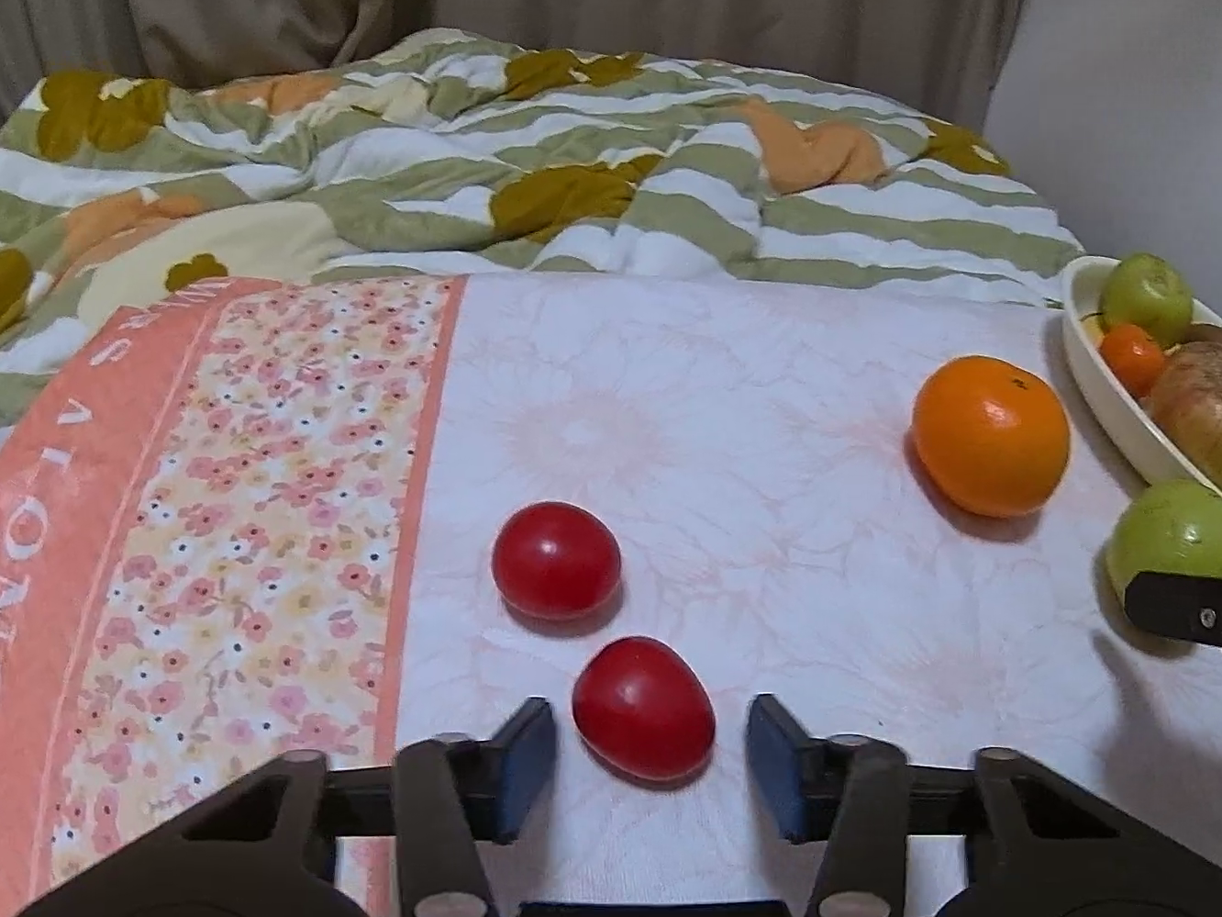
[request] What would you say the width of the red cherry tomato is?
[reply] 30 millimeters
